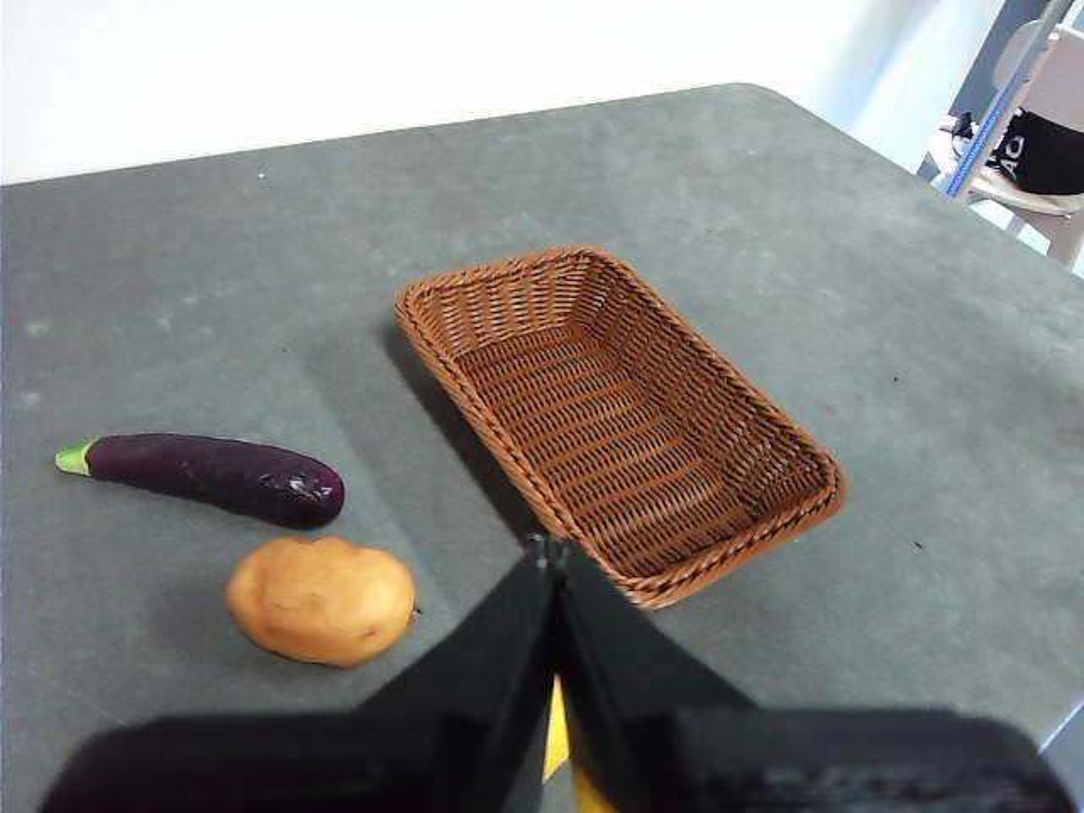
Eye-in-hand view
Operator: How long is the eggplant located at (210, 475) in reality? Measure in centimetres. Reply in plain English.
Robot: The actual length of the eggplant located at (210, 475) is close to 15.2 centimeters.
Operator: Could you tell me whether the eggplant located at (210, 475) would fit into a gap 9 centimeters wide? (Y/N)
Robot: Y
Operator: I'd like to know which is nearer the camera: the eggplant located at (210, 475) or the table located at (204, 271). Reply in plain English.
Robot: Looking at the eggplant located at (210, 475) and the table located at (204, 271), the camera sits closer to the eggplant.
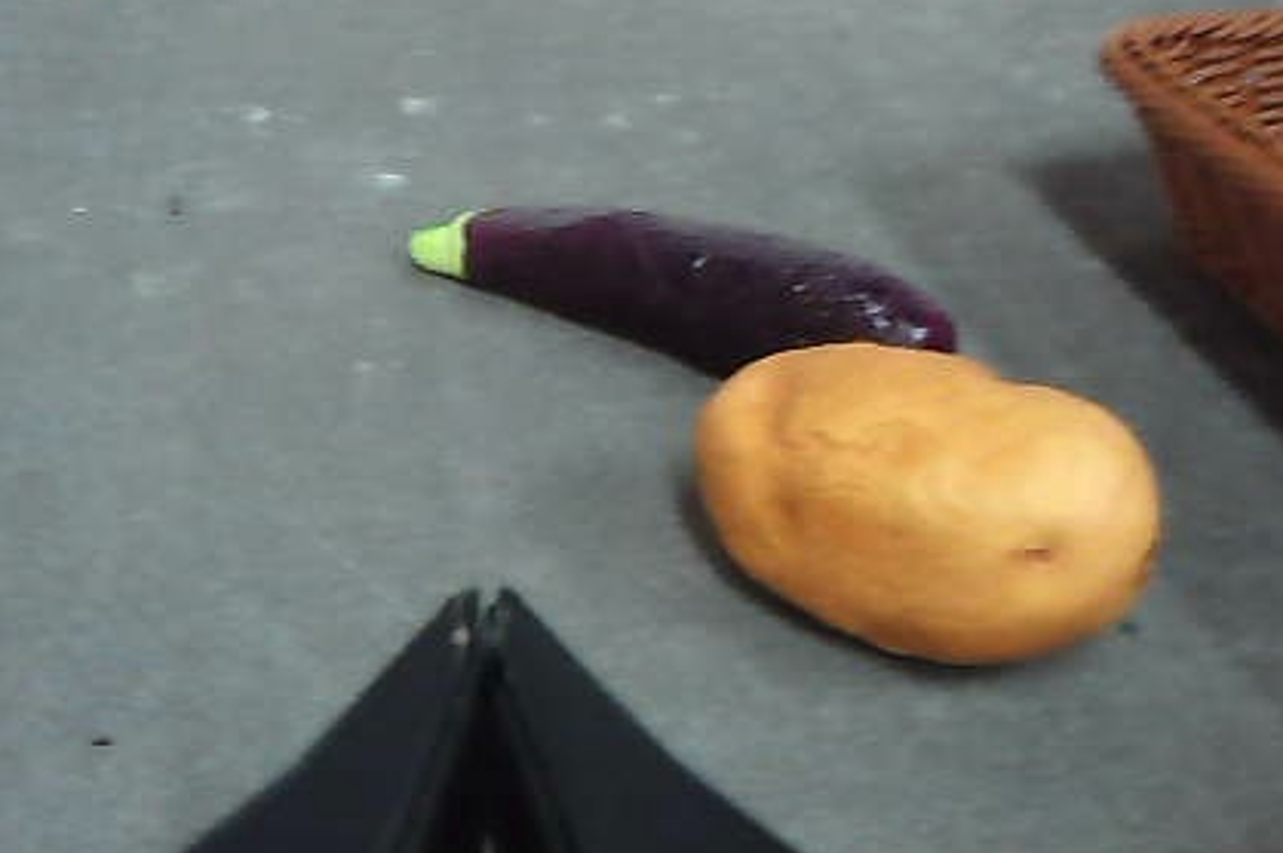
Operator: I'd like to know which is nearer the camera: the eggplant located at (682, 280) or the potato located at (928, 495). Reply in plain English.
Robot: Looking at the eggplant located at (682, 280) and the potato located at (928, 495), the camera sits closer to the potato.
